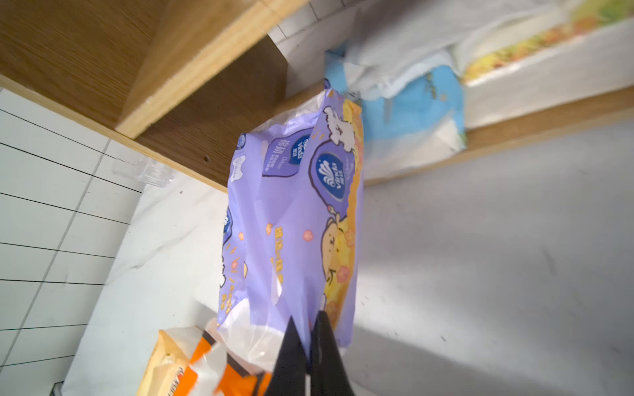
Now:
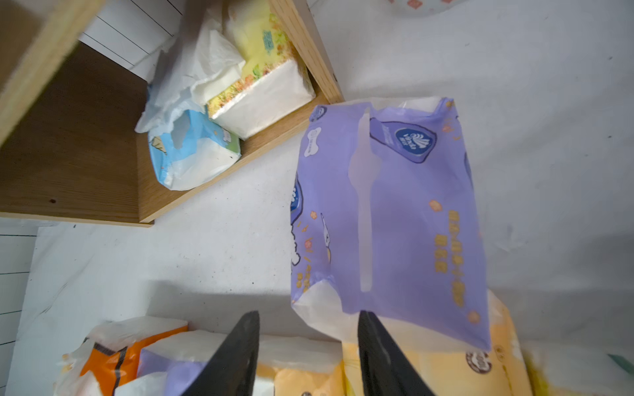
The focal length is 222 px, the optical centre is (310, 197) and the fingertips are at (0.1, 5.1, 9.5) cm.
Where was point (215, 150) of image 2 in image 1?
[440, 134]
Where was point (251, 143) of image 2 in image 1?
[477, 135]
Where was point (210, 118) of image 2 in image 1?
[463, 85]
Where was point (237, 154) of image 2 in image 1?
[461, 146]
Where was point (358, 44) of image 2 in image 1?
out of view
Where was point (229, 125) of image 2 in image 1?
[471, 103]
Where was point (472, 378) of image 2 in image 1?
out of view
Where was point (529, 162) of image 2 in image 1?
out of view
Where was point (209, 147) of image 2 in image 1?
[442, 127]
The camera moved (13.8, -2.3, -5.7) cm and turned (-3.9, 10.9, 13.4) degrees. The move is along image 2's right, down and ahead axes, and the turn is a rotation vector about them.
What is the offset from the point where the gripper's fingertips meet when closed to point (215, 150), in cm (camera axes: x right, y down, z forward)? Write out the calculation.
Match in image 1: (440, 134)
Lens distortion: small
With the camera's turn undone = (440, 134) rotated by (3.9, -10.9, -13.4) degrees = (373, 101)
Shift in x = 373 - 215 = 158 px
Pixels from centre = 373 - 310 = 63 px
Depth = (focal length × move right - pixels from centre × move ahead) / shift = (222 × 13.8 - 63 × (-5.7)) / 158 = (3063.6 - (-359.1)) / 158 = 3422.7 / 158 = 21.7 cm
Right of the camera ≈ -9.3 cm
Down from the camera ≈ -4.3 cm
From the fingertips = (right, down, depth) - fingertips = (-9.3, -4.3, 21.7) - (0.1, 5.1, 9.5) = (-9.4, -9.4, 12.2) cm
Between the fingers? no
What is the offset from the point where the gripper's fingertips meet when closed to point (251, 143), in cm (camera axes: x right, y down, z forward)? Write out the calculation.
Match in image 1: (477, 135)
Lens distortion: small
With the camera's turn undone = (477, 135) rotated by (3.9, -10.9, -13.4) degrees = (404, 96)
Shift in x = 404 - 251 = 153 px
Pixels from centre = 404 - 310 = 94 px
Depth = (focal length × move right - pixels from centre × move ahead) / shift = (222 × 13.8 - 94 × (-5.7)) / 153 = (3063.6 - (-535.8)) / 153 = 3599.4 / 153 = 23.5 cm
Right of the camera ≈ -6.3 cm
Down from the camera ≈ -5.4 cm
From the fingertips = (right, down, depth) - fingertips = (-6.3, -5.4, 23.5) - (0.1, 5.1, 9.5) = (-6.4, -10.5, 14.0) cm
Between the fingers? no
